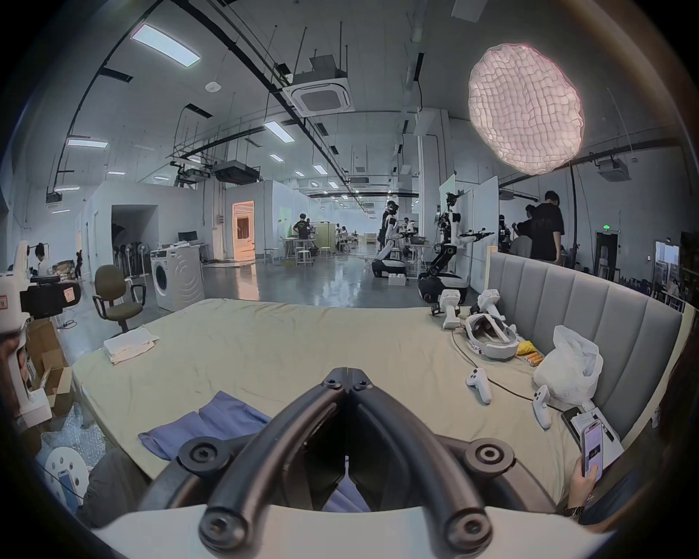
> camera to the point at (368,162) longer than camera to the point at (184,250)?
yes
> camera to the point at (214,349) longer than camera to the point at (272,172)?
no
> camera to the point at (242,164) longer than camera to the point at (264,193)?
no
> From this vantage point, how far off is the point at (190,147)? In m, please. Tell me briefly.
Around 5.18 meters.
> Compute the norm of the vector from the point at (190,147) to the point at (264,193). In m, please. Tell me briefly.
Around 3.77 meters.
> what's the real distance the point at (184,250) to the point at (214,349)
In m, please. Tell me briefly.
~2.30 meters
